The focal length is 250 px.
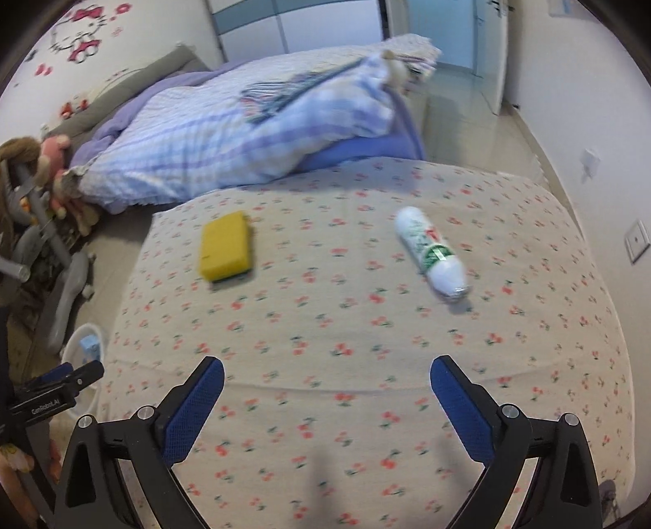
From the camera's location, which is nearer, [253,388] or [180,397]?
[180,397]

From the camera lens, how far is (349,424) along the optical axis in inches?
7.05

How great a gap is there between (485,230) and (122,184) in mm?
1005

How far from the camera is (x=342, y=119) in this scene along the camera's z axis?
0.929 feet

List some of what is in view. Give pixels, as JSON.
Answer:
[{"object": "white wall", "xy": [594, 121]}]

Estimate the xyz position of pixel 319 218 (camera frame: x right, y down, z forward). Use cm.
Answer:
(-0.8, -5.8, 32.3)

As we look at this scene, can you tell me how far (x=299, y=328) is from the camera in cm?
23.9

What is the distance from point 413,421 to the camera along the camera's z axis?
6.78 inches

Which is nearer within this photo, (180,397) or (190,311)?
(180,397)

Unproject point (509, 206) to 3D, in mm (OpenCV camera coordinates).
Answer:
(268, -92, 295)

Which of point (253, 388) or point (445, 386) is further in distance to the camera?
point (253, 388)

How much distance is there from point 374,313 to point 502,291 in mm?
148

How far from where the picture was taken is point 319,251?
0.292 meters

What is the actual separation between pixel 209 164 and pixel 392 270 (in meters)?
0.390

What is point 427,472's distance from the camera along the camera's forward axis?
142 millimetres

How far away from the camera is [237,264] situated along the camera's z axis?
272 mm

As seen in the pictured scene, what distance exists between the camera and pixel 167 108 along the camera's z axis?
0.849 m

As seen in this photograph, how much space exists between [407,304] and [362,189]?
0.587 feet
